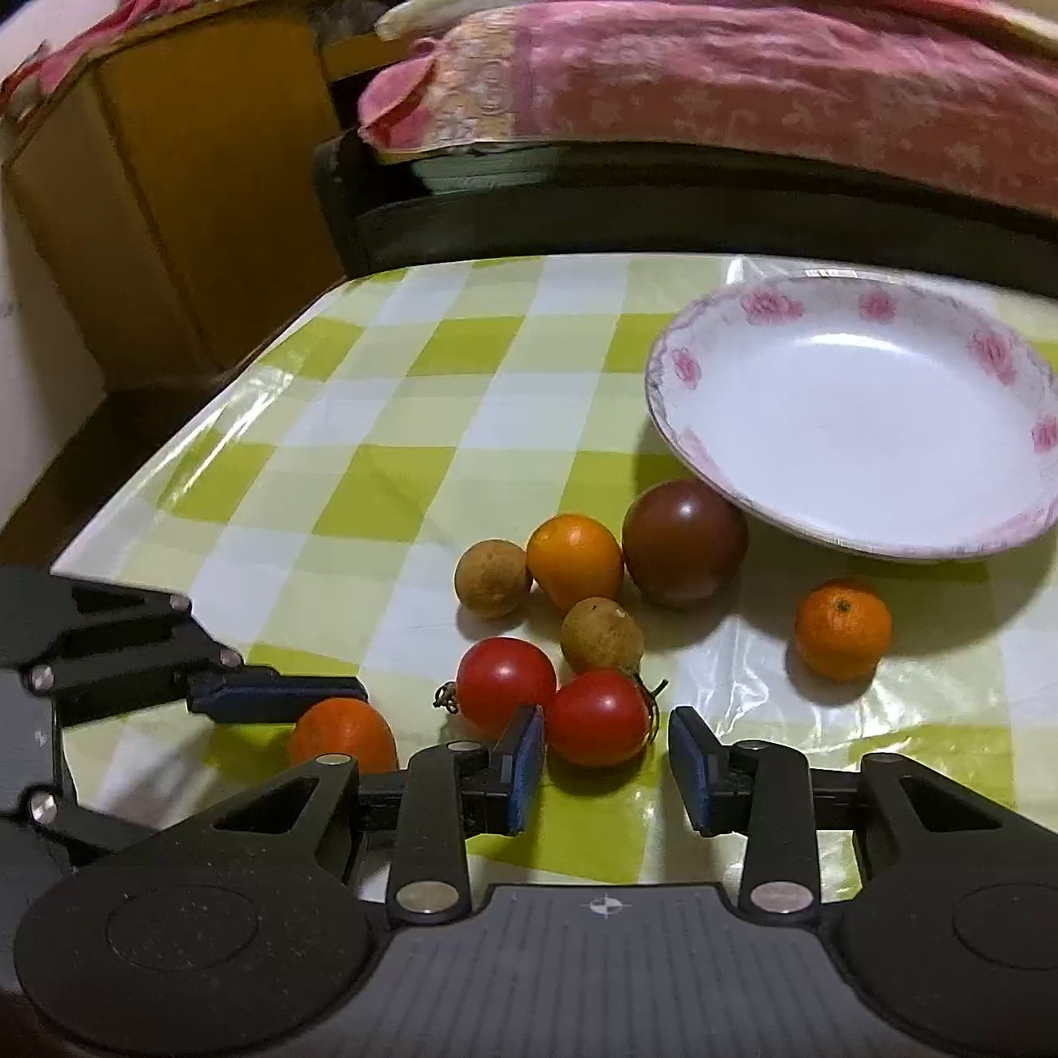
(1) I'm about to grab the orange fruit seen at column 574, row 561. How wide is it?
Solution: 3.0cm.
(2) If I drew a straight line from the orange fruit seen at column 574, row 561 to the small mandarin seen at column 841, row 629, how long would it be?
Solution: 8.3cm.
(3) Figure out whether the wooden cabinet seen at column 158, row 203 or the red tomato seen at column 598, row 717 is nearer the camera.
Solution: The red tomato.
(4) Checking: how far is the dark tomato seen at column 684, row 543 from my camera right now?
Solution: 18.0cm.
